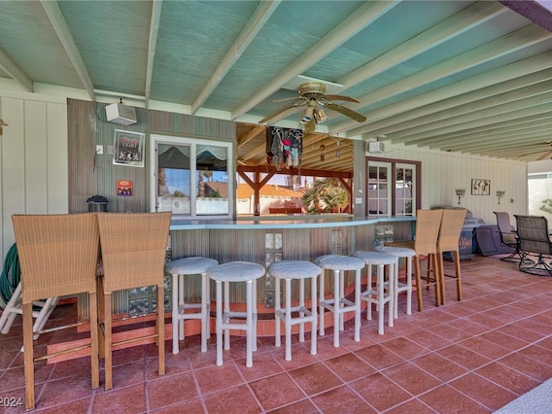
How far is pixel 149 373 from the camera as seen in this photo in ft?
6.89

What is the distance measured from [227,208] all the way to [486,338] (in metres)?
3.46

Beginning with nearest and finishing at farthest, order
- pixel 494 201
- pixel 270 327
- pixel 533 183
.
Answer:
pixel 270 327 < pixel 494 201 < pixel 533 183

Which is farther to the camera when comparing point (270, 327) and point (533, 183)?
point (533, 183)

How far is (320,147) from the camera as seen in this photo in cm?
633

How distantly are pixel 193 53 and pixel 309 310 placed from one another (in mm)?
2708

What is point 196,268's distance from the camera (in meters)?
2.35

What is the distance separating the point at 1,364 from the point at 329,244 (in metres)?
3.01

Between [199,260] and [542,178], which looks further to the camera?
[542,178]

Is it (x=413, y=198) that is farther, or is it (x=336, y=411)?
(x=413, y=198)

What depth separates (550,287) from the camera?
4198mm

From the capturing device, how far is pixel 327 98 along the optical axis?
9.90 ft

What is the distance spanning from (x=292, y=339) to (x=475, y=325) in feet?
6.33

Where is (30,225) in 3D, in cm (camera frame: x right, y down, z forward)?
(-144, 11, 166)

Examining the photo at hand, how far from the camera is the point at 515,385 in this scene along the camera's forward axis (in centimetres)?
191

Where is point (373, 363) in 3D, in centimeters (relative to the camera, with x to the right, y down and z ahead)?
(77, 124, 220)

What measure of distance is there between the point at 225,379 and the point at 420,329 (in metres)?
1.97

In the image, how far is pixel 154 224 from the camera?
2000 mm

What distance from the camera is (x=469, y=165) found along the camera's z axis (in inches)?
295

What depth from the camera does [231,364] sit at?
221cm

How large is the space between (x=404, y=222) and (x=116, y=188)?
14.6ft

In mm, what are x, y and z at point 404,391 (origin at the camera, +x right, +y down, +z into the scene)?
(864, 1234, 1867)

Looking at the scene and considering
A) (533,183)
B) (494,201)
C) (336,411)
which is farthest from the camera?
(533,183)
